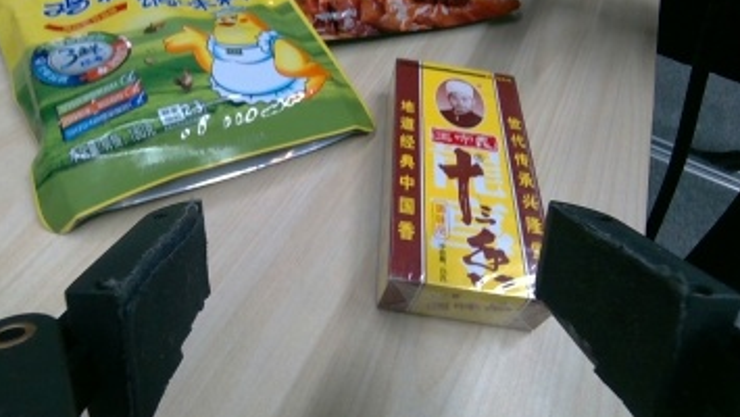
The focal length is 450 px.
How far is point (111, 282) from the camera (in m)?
0.064
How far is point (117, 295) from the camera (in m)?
0.062
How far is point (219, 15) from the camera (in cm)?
23.3
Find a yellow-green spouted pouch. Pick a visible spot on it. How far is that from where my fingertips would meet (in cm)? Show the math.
Where the fingertips would meet: pixel (374, 223), depth ≈ 11.2 cm
Yellow-green spouted pouch: pixel (163, 74), depth ≈ 19.3 cm
Forward = object depth - fingertip depth = 19.3 - 11.2 = 8.1 cm
Right of the fingertips ≈ -8.3 cm
Down from the fingertips ≈ -5.9 cm
Straight-line distance = √(forward² + right² + down²) = √(8.1² + (-8.3)² + (-5.9)²) = 13.0 cm
